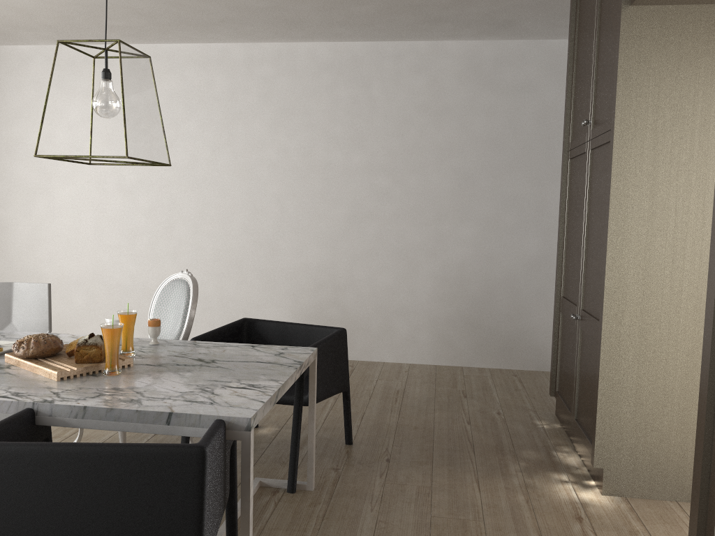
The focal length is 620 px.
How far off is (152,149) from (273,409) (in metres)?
1.91

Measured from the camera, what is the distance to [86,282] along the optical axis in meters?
4.98

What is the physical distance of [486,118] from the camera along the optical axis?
14.6 feet

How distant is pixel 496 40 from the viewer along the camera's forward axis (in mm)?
4402

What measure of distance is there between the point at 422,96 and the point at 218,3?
1.54 metres

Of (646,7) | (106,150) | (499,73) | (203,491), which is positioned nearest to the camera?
(203,491)

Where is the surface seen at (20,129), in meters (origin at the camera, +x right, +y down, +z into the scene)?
(-2.69, -1.11, 4.95)

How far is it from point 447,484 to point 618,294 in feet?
3.42

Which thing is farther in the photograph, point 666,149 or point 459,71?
point 459,71

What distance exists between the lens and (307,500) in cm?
241

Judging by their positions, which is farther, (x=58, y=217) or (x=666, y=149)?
(x=58, y=217)

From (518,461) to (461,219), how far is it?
210cm

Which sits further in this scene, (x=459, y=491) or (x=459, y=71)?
(x=459, y=71)

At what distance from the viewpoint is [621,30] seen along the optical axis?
7.77 feet

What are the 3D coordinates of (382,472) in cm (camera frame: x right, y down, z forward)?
(11, 89, 270)

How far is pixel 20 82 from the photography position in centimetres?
491

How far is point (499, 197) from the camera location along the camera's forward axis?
449 centimetres

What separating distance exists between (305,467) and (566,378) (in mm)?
1452

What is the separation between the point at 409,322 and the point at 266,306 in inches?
43.7

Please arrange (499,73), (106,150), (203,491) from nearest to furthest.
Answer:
(203,491)
(499,73)
(106,150)

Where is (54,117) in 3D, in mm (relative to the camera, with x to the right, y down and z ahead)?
(-2395, -1191, 4899)

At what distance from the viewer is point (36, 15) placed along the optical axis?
411 centimetres

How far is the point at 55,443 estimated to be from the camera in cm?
138
